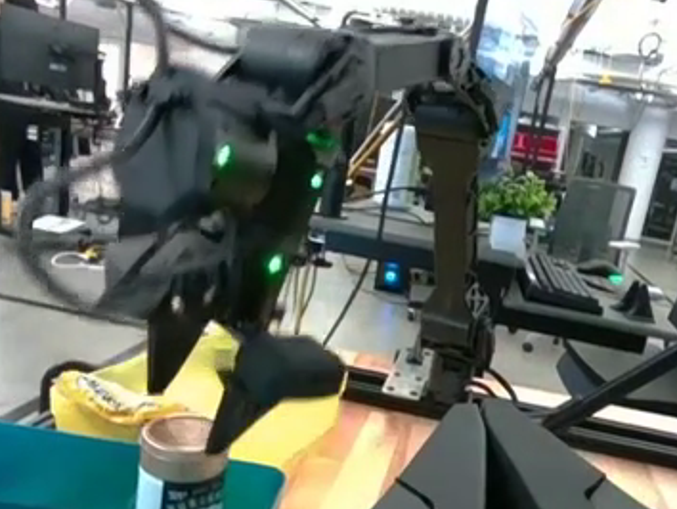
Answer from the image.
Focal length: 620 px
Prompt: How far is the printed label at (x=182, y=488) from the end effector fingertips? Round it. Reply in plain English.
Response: The separation between the fingertips and the printed label at (x=182, y=488) measures 36 centimeters.

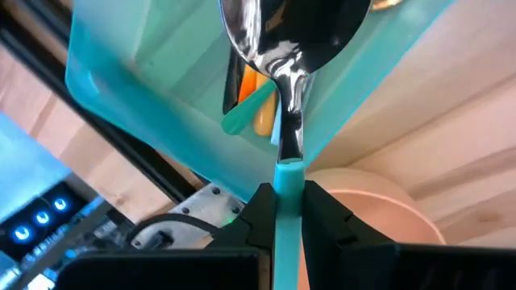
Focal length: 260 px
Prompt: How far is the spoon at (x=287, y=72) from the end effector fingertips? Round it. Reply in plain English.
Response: The separation between the fingertips and the spoon at (x=287, y=72) measures 5 centimeters.

